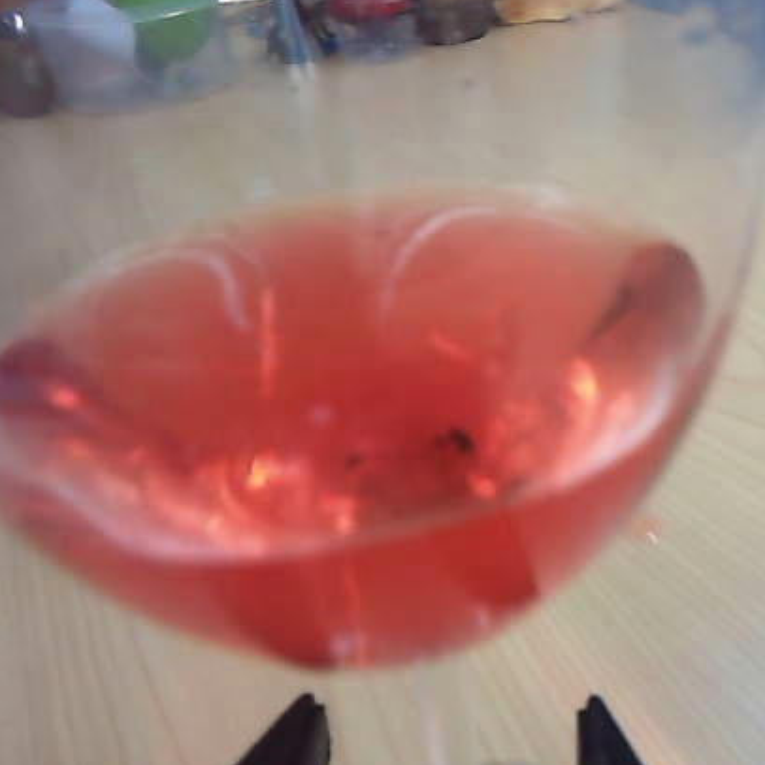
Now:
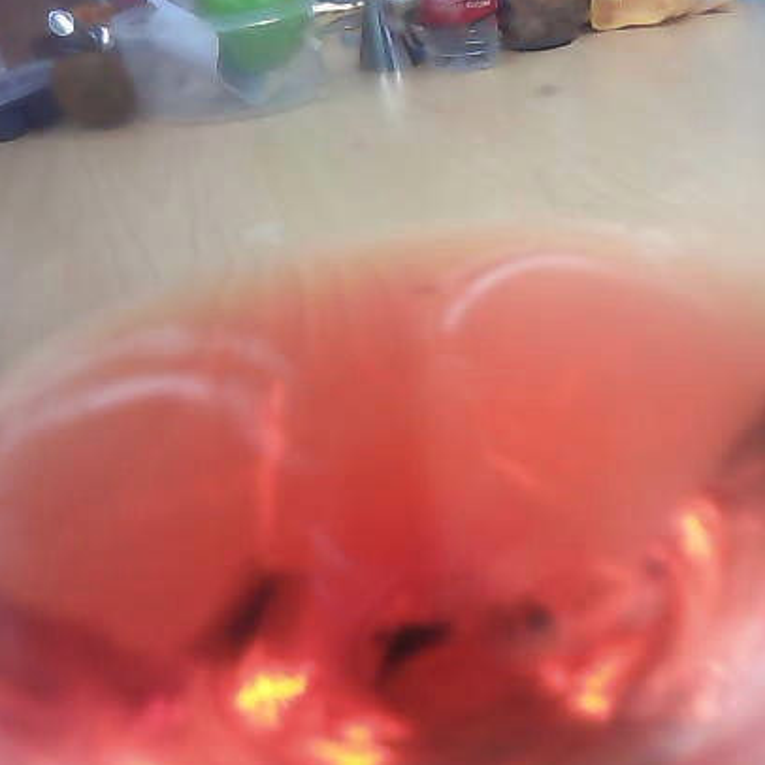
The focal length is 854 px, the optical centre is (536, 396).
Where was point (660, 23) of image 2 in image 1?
[564, 19]
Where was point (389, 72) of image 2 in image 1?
[300, 62]
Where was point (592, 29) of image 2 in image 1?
[503, 22]
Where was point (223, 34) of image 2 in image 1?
[138, 24]
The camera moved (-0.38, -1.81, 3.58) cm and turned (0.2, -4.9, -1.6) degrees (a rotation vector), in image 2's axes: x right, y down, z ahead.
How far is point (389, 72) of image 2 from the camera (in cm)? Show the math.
Same point in image 1: (300, 62)
Lens distortion: small
Corrected for the turn = (300, 62) rotated by (-0.2, 4.9, 1.6) degrees = (386, 66)
Parallax in y = 66 − 72 = -6 px, too small to triangulate
Depth by eye ≈ 88.1 cm
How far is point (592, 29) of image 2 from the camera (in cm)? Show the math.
Same point in image 1: (503, 22)
Lens distortion: small
Corrected for the turn = (503, 22) rotated by (-0.2, 4.9, 1.6) degrees = (586, 25)
Parallax in x = 586 − 592 = -6 px, too small to triangulate
Depth by eye ≈ 92.3 cm
